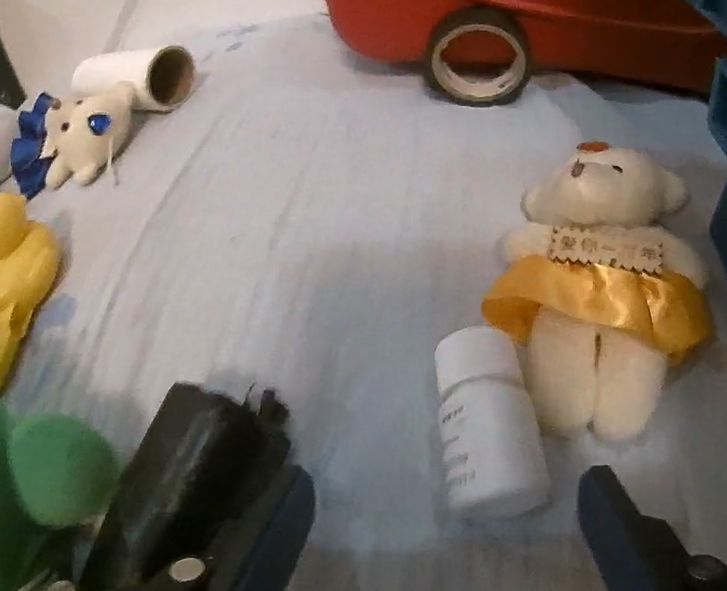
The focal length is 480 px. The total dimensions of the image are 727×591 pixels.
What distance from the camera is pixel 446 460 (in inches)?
4.65

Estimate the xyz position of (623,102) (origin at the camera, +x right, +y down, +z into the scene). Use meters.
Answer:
(0.138, -0.113, 0.222)

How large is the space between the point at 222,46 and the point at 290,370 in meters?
0.299

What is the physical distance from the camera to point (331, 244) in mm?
188

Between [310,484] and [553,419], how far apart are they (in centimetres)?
7.2

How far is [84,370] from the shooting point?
17.3 cm

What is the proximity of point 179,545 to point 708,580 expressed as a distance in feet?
0.401

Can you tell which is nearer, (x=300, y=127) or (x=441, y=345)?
(x=441, y=345)

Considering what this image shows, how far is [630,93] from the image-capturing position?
0.228 meters

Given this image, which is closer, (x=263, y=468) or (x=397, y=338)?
(x=263, y=468)

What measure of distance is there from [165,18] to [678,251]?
429 millimetres

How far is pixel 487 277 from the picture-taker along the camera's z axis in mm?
167

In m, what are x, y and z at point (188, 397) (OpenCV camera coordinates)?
(-0.049, 0.027, 0.124)

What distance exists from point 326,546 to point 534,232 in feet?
0.390

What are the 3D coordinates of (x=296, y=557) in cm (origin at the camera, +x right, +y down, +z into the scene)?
(-1.7, 5.7, 9.4)

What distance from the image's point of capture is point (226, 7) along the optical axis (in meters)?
0.345

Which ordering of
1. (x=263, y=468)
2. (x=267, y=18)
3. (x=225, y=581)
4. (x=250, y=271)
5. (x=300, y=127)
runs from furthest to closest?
(x=267, y=18), (x=300, y=127), (x=250, y=271), (x=263, y=468), (x=225, y=581)

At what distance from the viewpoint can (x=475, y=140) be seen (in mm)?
215

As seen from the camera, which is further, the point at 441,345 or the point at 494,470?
the point at 441,345

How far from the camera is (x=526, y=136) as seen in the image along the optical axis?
213 millimetres

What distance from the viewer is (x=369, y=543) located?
0.121 metres

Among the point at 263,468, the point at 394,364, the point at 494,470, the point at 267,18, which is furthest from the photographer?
the point at 267,18

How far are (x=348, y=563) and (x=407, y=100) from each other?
0.222 m
